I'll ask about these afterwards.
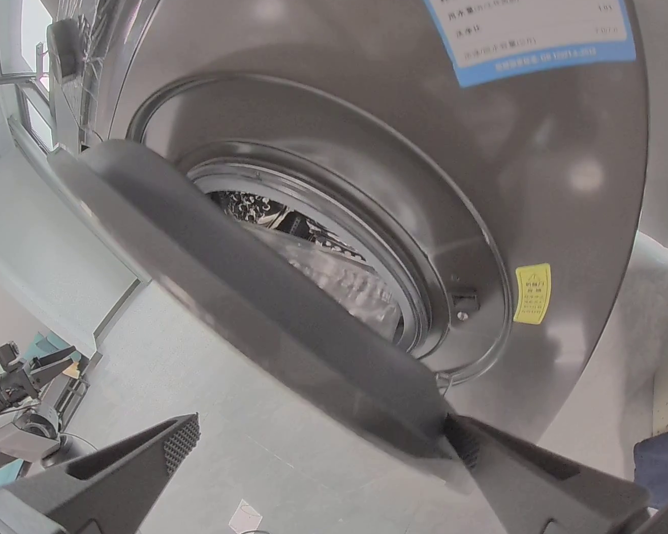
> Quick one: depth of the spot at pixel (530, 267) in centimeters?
12.7
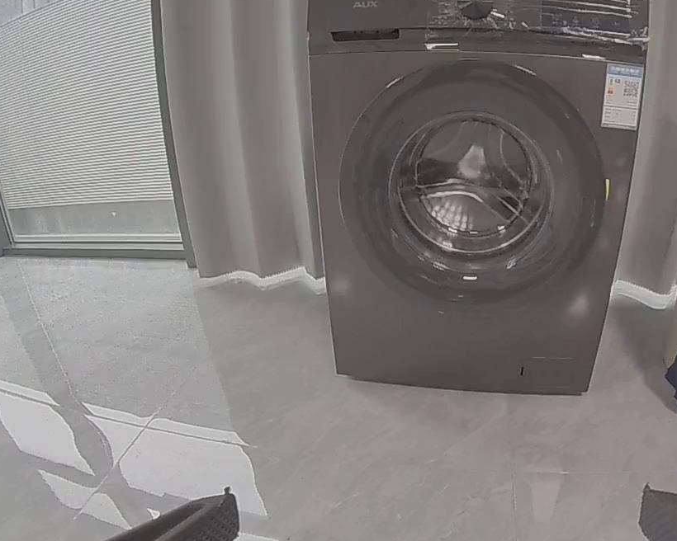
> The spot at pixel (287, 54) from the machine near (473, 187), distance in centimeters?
81.6
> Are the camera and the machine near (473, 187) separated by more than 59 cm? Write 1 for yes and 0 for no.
1
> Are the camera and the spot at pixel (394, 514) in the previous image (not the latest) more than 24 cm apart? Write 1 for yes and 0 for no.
1
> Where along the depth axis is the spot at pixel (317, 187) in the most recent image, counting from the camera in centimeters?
84.6
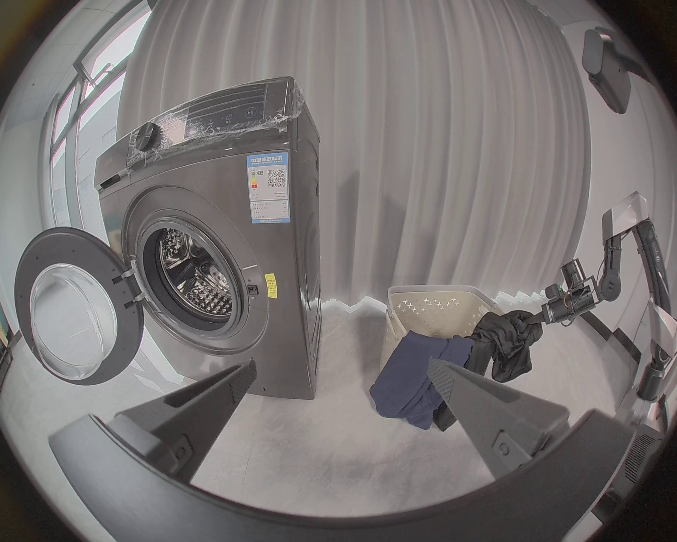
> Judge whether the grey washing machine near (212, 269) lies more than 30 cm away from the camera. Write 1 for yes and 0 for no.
1
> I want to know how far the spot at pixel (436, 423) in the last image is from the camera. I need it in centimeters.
44.1
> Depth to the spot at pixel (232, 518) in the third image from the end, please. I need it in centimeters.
51.3
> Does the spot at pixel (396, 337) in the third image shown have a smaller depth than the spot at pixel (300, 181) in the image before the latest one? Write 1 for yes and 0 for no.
1
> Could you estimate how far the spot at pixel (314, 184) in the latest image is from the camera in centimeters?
47.8
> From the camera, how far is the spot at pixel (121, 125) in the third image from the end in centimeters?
18.1
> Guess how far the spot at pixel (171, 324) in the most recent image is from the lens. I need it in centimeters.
41.7
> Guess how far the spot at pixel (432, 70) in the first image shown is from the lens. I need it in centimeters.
8.4
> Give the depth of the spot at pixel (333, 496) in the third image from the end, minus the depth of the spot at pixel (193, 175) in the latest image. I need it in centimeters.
23.8
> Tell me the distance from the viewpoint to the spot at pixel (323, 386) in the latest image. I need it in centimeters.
61.9
